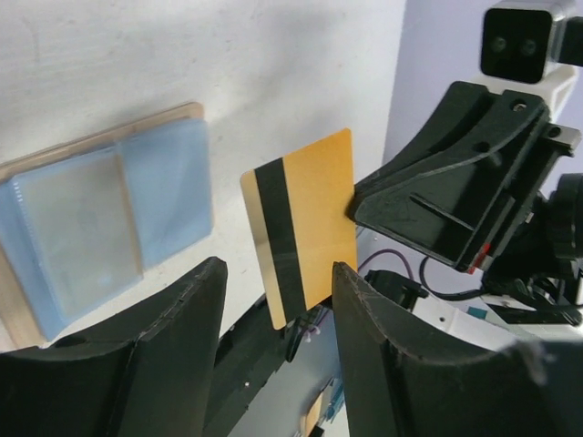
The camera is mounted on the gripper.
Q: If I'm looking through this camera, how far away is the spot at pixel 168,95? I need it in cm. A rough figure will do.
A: 25 centimetres
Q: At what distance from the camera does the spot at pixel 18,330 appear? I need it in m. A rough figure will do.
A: 0.21 metres
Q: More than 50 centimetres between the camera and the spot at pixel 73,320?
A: no
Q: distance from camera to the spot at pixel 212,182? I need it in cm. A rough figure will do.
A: 32 centimetres
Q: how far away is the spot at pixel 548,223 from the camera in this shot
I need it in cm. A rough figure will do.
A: 27 centimetres
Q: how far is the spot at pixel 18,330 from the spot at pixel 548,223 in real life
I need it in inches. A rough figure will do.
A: 13 inches
